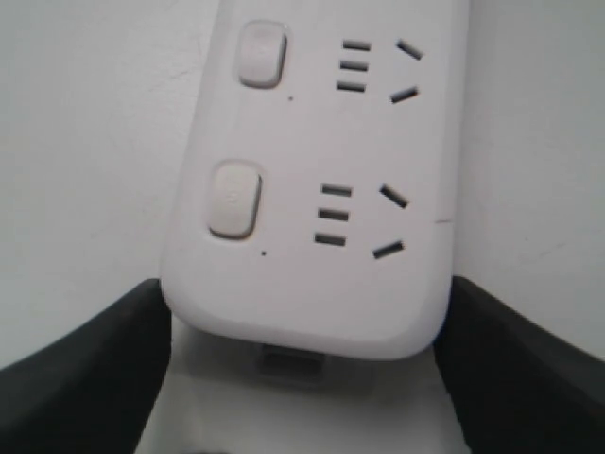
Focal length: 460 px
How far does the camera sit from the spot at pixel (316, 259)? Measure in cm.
10.3

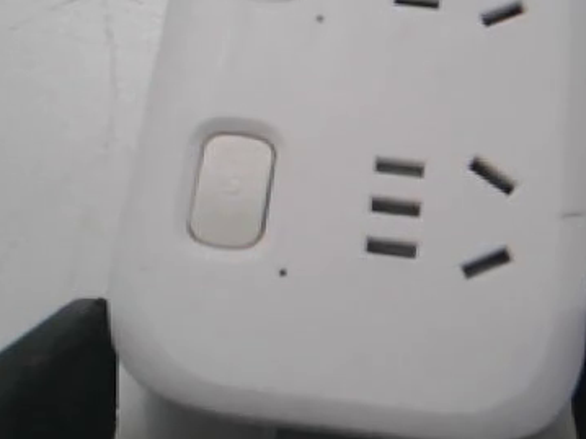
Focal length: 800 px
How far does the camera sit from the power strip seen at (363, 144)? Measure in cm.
10.7

